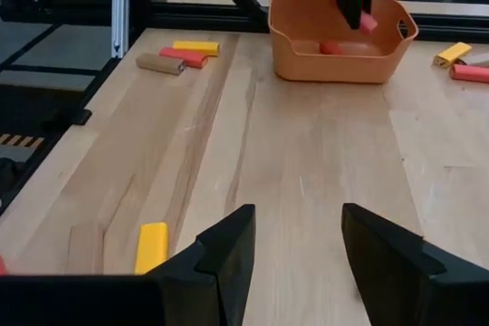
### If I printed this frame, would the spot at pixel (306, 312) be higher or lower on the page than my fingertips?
lower

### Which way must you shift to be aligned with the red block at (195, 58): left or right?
left

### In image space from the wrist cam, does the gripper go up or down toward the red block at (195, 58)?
up

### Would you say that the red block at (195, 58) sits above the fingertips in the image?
yes

